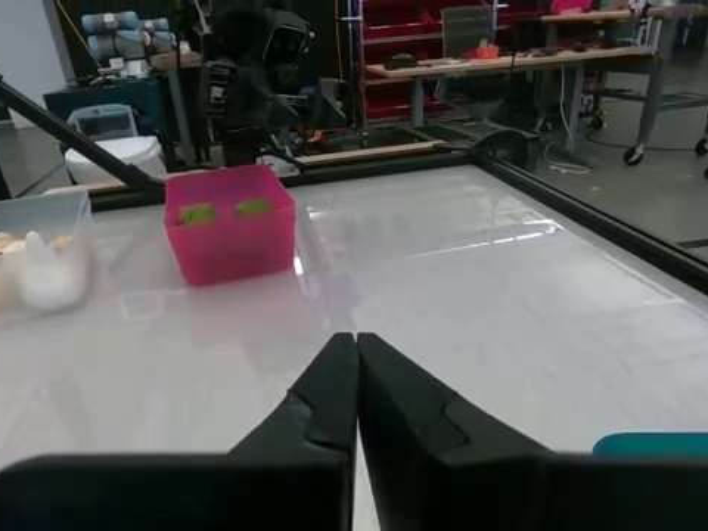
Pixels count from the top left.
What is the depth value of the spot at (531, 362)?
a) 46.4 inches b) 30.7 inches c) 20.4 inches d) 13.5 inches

d)

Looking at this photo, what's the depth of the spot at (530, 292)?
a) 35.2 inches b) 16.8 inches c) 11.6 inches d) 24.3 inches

b)

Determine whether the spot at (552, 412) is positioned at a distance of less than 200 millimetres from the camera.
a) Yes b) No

b)

